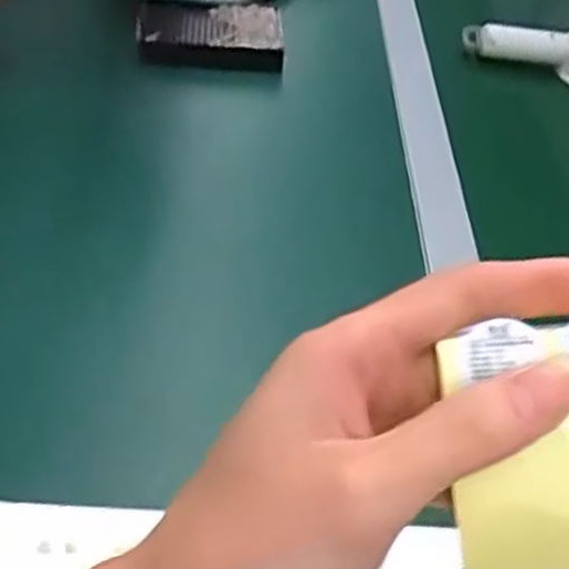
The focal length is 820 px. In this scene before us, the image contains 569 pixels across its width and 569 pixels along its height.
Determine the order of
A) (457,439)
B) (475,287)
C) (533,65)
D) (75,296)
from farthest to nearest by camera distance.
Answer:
(75,296)
(533,65)
(475,287)
(457,439)

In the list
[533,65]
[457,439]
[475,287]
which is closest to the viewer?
[457,439]

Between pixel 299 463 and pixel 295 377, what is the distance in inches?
0.97

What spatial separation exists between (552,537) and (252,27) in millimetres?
637

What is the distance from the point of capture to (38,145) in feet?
3.032

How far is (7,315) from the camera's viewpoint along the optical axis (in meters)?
1.039

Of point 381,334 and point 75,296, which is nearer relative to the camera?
point 381,334

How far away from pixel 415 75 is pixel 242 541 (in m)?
0.796

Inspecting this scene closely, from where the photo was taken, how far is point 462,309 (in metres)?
0.226

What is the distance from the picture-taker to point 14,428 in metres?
1.091

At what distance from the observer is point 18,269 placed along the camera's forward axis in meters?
1.013

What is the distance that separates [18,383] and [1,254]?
0.599 ft

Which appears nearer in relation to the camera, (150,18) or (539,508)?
(539,508)

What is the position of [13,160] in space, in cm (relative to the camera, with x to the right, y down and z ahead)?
(-31.3, -14.3, 93.5)

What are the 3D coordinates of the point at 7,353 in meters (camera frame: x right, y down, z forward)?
(-0.363, 0.089, 1.062)

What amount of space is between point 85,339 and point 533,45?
634mm

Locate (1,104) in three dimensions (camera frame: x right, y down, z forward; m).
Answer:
(-0.308, -0.196, 0.879)

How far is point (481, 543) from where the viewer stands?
0.234 metres

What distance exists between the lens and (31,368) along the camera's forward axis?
42.10 inches

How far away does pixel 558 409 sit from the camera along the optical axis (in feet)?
0.686

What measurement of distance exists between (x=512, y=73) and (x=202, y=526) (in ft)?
2.354

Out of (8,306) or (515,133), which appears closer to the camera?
(515,133)

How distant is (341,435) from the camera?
0.696ft
